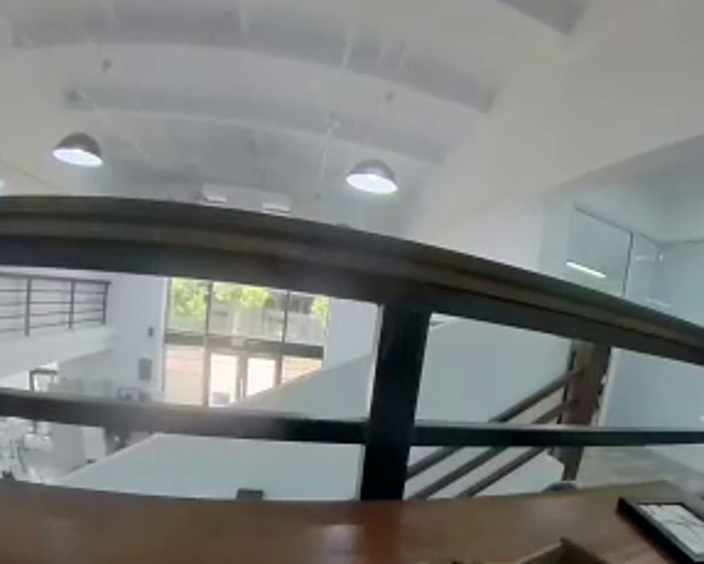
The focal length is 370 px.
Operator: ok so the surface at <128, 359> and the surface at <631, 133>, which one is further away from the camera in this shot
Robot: surface at <128, 359>
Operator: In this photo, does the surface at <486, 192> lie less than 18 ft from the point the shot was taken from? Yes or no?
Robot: Yes
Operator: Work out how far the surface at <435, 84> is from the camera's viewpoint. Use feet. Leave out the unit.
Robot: 12.9
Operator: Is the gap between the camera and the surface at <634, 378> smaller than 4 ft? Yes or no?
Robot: No
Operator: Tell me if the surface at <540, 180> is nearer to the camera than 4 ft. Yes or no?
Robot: No
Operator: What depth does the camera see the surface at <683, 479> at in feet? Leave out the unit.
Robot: 6.7
